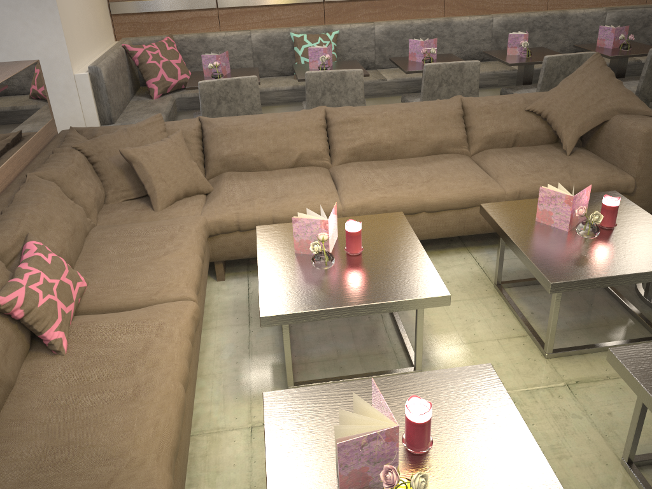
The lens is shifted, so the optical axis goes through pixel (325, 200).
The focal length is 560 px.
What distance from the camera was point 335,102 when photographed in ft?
12.2

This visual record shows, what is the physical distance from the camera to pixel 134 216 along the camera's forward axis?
8.66 ft

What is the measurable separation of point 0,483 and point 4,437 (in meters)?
0.15

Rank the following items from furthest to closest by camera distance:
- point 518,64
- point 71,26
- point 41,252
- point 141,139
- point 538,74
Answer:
point 538,74 → point 518,64 → point 71,26 → point 141,139 → point 41,252

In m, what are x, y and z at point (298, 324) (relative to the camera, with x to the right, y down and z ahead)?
(-0.12, 0.55, 2.48)

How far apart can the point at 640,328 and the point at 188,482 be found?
6.15 ft

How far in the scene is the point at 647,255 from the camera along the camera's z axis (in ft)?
6.90

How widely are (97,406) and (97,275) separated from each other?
715mm

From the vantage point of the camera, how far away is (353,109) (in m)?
3.14

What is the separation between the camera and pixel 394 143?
3.08 meters

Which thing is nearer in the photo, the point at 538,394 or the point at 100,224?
the point at 538,394

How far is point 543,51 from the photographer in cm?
437

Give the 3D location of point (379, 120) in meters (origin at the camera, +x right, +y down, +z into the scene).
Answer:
(0.29, -0.44, 3.09)

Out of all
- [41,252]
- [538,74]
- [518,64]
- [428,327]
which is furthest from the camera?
[538,74]

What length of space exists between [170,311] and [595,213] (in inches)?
64.2

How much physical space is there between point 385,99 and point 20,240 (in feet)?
11.1

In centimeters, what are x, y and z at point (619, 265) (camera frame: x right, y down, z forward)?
(107, 24, 205)

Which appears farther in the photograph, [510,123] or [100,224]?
[510,123]

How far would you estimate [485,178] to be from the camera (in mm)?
2867

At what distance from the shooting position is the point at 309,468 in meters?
1.33

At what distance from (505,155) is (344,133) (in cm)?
89

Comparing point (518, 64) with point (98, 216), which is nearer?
point (98, 216)

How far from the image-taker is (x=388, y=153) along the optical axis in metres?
3.10
